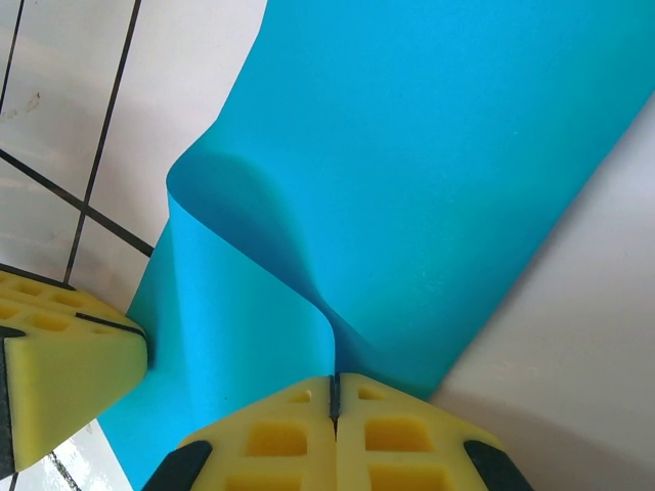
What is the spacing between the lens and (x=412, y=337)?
85 millimetres

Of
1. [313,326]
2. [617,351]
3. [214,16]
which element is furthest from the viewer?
[214,16]

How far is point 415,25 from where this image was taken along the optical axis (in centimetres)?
8.5

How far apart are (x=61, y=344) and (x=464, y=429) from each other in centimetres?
10.0

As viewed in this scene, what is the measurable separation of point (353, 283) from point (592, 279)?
0.046m

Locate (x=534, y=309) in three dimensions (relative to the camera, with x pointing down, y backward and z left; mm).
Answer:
(11, -76, -39)

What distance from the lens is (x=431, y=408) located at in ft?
0.240

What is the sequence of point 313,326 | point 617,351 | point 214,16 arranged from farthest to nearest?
point 214,16, point 313,326, point 617,351

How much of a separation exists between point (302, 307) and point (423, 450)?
42mm

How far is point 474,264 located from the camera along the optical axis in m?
0.079

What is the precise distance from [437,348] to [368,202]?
0.034 meters

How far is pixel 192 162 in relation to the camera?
122mm

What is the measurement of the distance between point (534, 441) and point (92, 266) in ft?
0.509

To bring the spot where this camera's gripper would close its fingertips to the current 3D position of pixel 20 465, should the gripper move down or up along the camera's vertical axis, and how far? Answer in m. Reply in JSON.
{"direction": "down", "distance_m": 0.020}

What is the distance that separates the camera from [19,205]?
190 millimetres

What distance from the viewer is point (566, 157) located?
0.071 metres

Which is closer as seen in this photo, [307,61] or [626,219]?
[626,219]

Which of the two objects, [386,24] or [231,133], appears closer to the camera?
[386,24]

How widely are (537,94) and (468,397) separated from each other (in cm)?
5.9

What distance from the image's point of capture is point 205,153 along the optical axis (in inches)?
4.71

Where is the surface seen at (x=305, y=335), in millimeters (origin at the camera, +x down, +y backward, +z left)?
(20, -97, 5)

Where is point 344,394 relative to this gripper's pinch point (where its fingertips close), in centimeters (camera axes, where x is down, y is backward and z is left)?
(-0.6, 1.4, -0.1)

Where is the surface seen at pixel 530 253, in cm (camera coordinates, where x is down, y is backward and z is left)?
(0.1, -7.5, -3.8)

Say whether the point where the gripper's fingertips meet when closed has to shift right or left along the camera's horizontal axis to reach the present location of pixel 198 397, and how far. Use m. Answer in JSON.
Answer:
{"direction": "left", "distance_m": 0.039}

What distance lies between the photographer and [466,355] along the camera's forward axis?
82 mm

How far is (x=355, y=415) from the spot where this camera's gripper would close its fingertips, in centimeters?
2.3
